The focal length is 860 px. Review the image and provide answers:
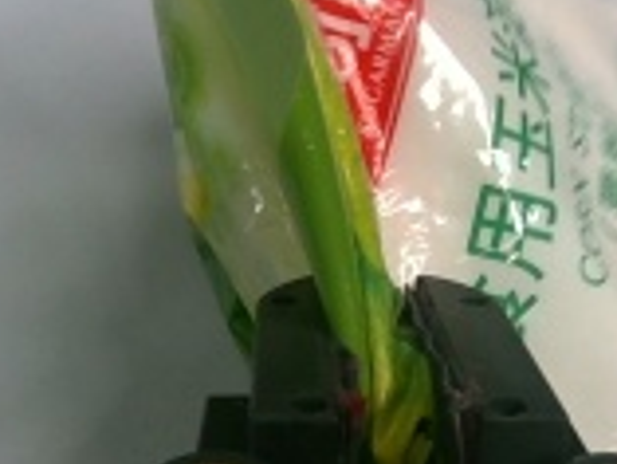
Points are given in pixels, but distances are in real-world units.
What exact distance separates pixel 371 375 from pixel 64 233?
10.8 cm

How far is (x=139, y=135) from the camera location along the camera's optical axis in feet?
0.65

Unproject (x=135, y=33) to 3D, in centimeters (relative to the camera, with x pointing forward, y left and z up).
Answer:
(21.9, 4.3, 4.9)

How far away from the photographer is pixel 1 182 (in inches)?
7.29

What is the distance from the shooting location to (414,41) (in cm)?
12.0

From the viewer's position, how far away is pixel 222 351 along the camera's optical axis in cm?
17.0

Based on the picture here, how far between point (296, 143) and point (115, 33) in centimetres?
13.7

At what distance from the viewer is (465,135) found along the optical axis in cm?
11.9

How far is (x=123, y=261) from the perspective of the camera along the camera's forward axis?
0.585 feet

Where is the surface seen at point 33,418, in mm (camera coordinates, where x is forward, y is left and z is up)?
(155, 51, -35)

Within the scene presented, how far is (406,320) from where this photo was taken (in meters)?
0.10

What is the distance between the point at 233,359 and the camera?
6.64 inches

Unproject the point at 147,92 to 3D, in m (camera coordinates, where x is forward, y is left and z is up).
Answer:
(0.208, 0.039, 0.033)

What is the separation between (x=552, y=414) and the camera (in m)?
0.08

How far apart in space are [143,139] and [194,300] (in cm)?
4.5
